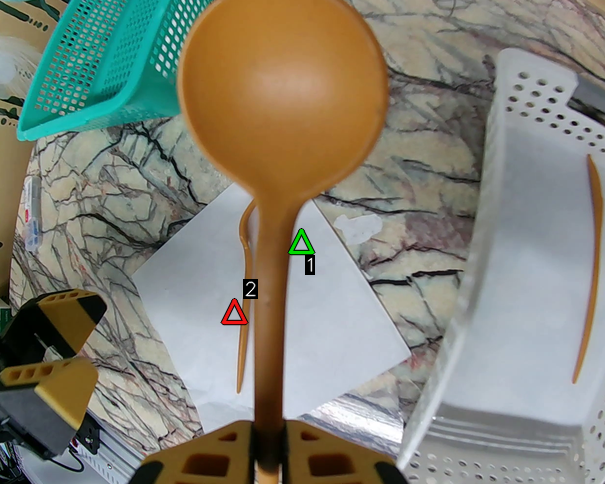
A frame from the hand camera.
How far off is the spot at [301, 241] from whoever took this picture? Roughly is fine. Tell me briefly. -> The camera is 0.26 meters from the spot at [301, 241].
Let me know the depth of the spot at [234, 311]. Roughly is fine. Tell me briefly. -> Its depth is about 0.27 meters.
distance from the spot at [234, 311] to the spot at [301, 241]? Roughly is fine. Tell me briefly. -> Approximately 0.08 meters.
